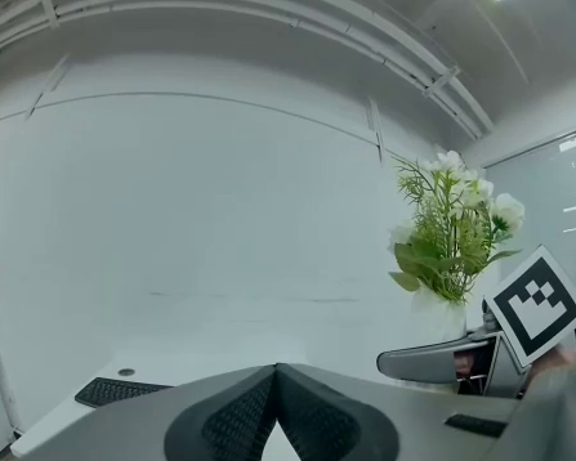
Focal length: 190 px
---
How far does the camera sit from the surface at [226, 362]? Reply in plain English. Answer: It's roughly 797 millimetres from the lens.
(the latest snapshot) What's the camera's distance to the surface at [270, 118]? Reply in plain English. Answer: Roughly 1295 millimetres.
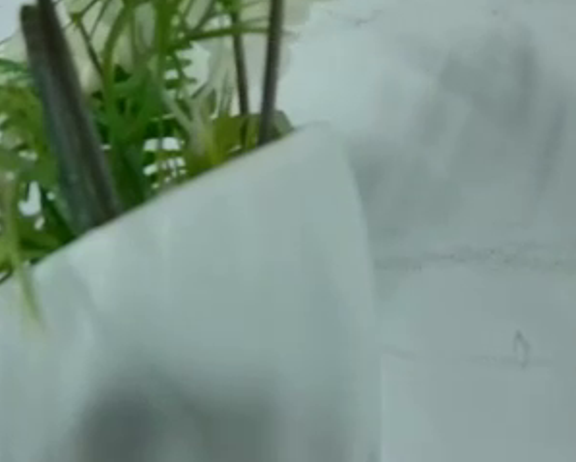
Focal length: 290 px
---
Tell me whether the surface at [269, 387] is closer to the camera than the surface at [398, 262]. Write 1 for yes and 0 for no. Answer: 1
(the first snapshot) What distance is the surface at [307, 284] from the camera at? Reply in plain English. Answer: Looks like 1060 millimetres.
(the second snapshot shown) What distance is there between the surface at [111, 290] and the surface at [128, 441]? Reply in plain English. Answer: Best guess: 36 millimetres.
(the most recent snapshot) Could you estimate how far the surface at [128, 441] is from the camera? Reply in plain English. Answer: Roughly 47 millimetres from the viewpoint.
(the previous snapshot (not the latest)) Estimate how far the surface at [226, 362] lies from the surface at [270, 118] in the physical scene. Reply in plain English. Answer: It comes to 1537 millimetres.
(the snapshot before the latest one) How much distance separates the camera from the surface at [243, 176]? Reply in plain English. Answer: It's 1099 millimetres away.
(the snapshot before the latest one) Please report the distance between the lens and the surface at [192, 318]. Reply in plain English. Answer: That's 808 millimetres.
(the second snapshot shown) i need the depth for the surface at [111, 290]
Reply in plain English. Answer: The depth is 55 millimetres.
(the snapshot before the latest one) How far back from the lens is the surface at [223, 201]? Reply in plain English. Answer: It's 1019 millimetres away.
